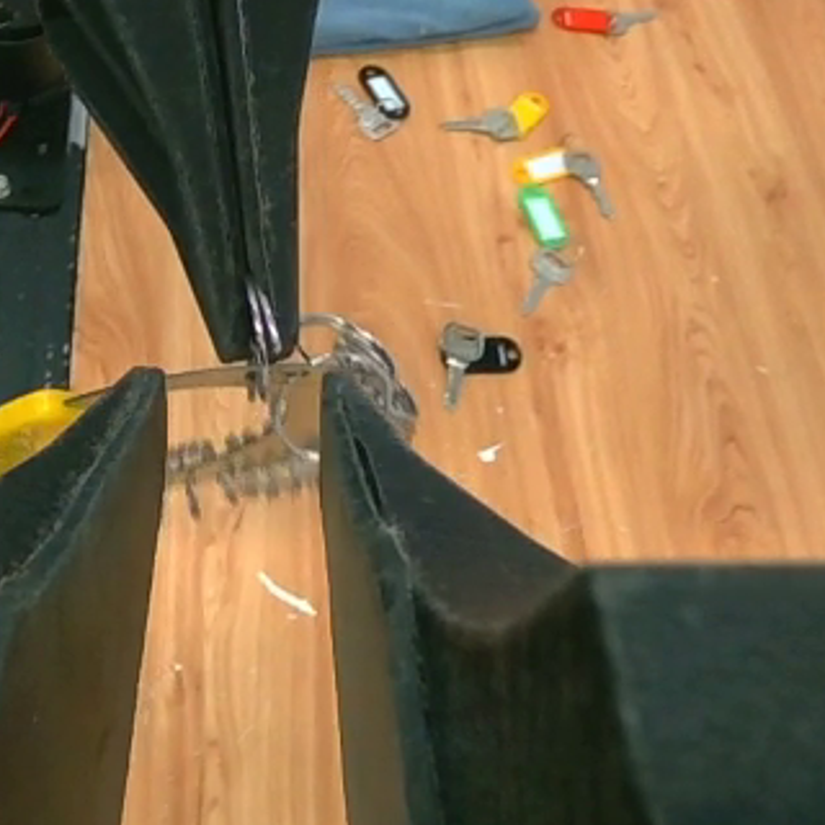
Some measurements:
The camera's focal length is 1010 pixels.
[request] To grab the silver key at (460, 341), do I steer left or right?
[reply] right
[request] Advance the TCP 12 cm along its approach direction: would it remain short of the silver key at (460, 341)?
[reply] yes
